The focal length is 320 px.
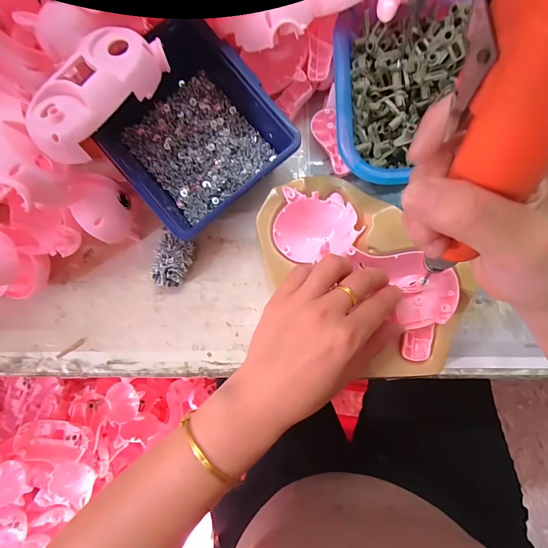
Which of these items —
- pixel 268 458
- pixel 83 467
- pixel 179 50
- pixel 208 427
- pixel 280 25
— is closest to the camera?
pixel 208 427

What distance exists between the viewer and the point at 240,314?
1.058 ft

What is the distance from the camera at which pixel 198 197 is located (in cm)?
32.2

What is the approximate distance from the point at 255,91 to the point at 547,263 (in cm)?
25.4

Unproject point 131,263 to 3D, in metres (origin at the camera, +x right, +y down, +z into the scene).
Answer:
(-0.148, -0.011, 0.334)

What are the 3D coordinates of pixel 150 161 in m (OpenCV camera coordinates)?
(-0.124, -0.113, 0.324)

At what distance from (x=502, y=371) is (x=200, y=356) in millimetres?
278

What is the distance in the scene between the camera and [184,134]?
32.7 cm

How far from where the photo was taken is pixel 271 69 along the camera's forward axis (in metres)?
0.337

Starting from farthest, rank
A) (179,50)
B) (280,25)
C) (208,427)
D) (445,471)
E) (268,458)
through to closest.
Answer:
(268,458)
(445,471)
(179,50)
(280,25)
(208,427)

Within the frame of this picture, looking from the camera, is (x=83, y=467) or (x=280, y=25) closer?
(x=280, y=25)

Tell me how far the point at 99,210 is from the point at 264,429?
22.3 centimetres

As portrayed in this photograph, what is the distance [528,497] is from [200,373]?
1.080 meters

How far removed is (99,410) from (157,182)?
1.657ft

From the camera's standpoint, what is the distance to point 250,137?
1.064 ft

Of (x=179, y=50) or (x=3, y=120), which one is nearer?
(x=3, y=120)

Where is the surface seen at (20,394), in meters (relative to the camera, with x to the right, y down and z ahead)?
(-0.536, 0.255, 0.682)

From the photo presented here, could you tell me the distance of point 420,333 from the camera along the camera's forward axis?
27.6cm

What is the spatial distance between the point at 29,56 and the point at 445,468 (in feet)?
1.932

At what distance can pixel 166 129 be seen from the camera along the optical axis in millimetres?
327

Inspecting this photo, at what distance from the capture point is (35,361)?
325mm

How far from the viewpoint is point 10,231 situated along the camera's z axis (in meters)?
0.299
